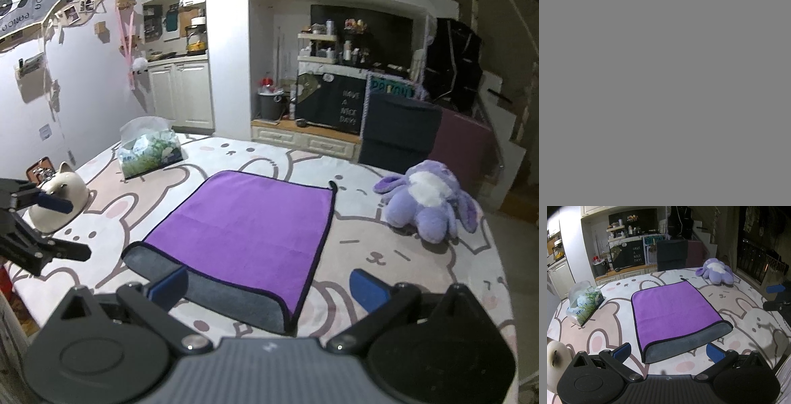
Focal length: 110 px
- Need to know if the spot at column 646, row 369 is further from the camera than the bunny-print cloth at column 750, row 312. Yes or no?
- No
- Range to the spot at column 650, row 223? No need to be exact. Answer in a sentence.
- Its depth is about 1.69 metres.
- From the camera, how far is the towel at column 675, row 311? No need to be exact. Tell me briefly.
- Somewhere near 0.41 metres.
- What distance separates the spot at column 682, row 274 from the camera? No need to be exact. Tell me briefly.
- Looks like 0.63 metres.
